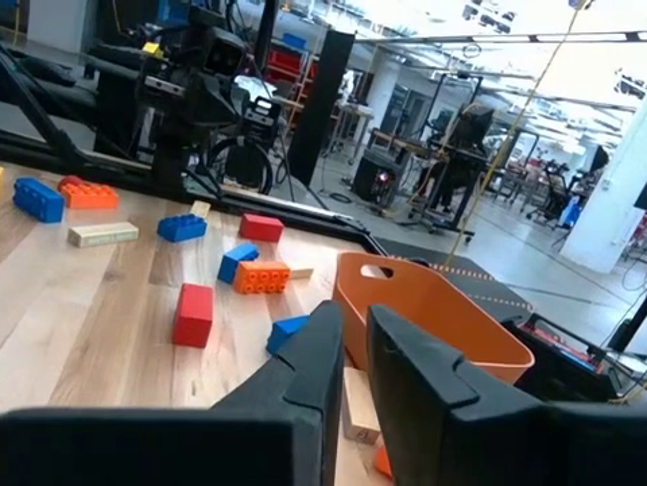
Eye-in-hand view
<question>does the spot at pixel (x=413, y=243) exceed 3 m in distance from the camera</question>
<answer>Yes.</answer>
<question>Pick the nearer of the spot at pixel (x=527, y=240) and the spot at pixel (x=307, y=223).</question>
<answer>spot at pixel (x=307, y=223)</answer>
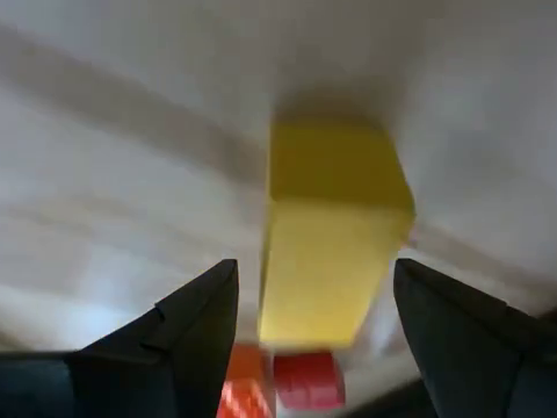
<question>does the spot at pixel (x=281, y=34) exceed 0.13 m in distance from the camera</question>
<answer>No.</answer>
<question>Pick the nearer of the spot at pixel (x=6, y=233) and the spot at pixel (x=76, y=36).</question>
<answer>spot at pixel (x=76, y=36)</answer>
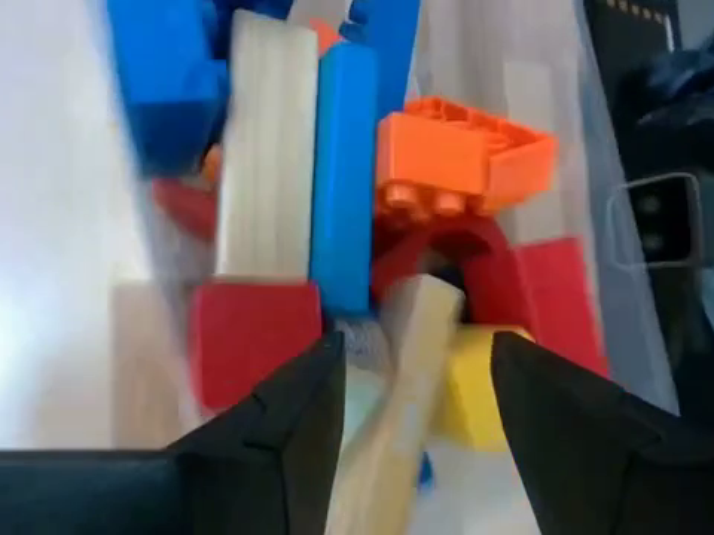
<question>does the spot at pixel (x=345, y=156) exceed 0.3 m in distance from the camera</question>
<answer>No.</answer>
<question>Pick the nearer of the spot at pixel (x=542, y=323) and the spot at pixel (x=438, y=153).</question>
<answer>spot at pixel (x=438, y=153)</answer>
